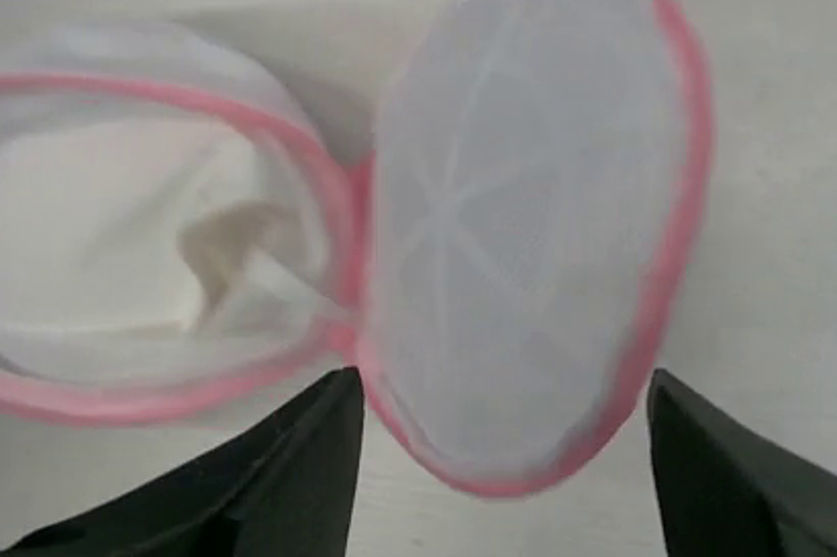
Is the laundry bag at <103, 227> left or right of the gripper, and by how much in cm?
In the left-right direction, the laundry bag at <103, 227> is displaced from the claw by 13.4 centimetres left.
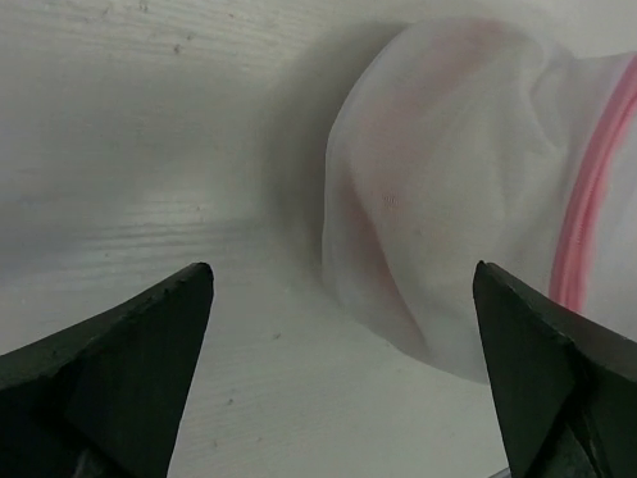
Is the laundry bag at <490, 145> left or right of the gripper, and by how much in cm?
In the left-right direction, the laundry bag at <490, 145> is displaced from the claw by 5.0 centimetres right.
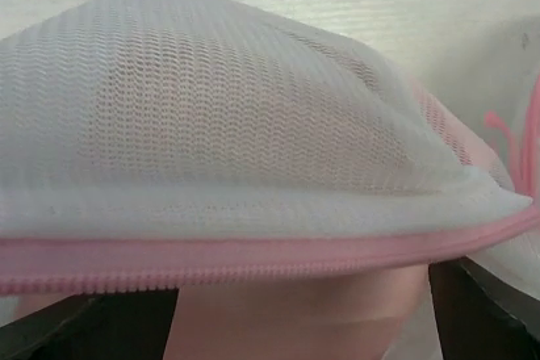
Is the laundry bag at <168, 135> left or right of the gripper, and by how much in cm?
In the left-right direction, the laundry bag at <168, 135> is displaced from the claw by 2.5 centimetres left.
